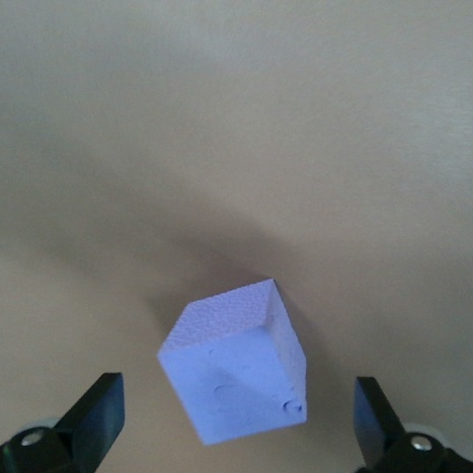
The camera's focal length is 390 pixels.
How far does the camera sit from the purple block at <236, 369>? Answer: 0.193 meters
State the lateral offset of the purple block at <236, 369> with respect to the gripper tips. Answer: left: 0.003 meters
